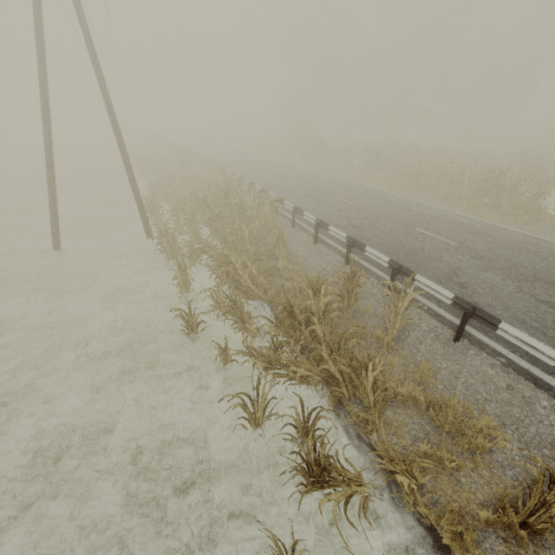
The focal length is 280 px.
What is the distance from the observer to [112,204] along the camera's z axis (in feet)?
63.3

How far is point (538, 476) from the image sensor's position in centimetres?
316

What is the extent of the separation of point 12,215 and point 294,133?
85.4 ft

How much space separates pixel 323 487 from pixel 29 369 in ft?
25.4

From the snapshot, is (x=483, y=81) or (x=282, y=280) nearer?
(x=282, y=280)

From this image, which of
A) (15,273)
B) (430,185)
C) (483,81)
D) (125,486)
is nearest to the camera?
(125,486)

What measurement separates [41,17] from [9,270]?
356 inches

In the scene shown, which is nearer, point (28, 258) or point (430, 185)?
point (28, 258)

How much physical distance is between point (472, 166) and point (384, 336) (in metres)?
18.5

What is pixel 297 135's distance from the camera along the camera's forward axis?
102 ft

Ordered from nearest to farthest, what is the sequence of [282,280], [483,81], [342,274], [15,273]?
[342,274] < [282,280] < [15,273] < [483,81]

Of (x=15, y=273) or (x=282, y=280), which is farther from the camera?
(x=15, y=273)

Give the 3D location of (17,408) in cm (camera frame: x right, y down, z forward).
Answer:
(-570, 288, 609)

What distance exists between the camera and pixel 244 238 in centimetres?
973

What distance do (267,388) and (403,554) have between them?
3442 mm

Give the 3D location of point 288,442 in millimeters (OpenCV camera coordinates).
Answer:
(207, 3156, 5301)

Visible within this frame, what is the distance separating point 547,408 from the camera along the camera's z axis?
16.0ft

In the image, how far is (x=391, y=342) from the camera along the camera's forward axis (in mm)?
6387
